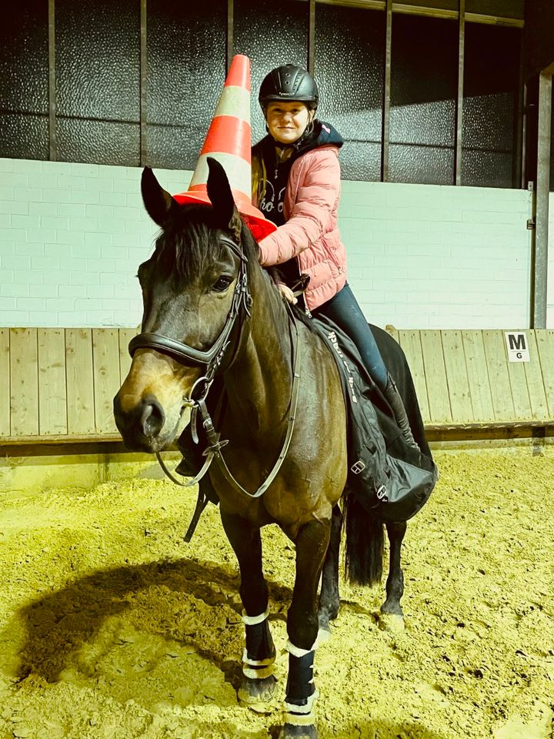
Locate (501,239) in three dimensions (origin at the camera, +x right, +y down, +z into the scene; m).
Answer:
(2.34, -1.36, 5.94)

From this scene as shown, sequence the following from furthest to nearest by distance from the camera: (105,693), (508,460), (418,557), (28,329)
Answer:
1. (508,460)
2. (28,329)
3. (418,557)
4. (105,693)

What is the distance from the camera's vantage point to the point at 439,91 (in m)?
5.99

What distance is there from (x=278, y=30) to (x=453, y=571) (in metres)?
5.21

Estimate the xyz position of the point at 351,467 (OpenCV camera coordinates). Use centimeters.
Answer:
(26, 35, 202)

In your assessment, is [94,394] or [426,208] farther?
[426,208]

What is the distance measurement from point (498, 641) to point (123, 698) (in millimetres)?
1524

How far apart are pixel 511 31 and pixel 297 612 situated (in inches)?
260

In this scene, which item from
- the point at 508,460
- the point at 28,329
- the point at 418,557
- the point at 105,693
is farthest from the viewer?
the point at 508,460

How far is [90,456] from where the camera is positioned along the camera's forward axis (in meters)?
4.57

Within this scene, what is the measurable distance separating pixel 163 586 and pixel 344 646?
0.98m

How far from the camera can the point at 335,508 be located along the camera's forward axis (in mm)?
2615

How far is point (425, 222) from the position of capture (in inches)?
227

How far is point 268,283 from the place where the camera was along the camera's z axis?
1734 mm

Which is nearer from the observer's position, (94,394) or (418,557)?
(418,557)

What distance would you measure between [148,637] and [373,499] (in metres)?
1.16

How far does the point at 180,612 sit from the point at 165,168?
4.04m

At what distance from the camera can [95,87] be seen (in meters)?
5.25

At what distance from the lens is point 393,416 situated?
7.79ft

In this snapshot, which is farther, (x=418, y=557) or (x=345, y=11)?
(x=345, y=11)

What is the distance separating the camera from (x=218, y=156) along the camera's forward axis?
1817 mm

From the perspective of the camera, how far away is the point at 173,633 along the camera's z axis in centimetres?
246

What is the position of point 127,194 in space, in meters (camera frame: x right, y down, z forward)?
(-1.35, -1.57, 5.12)
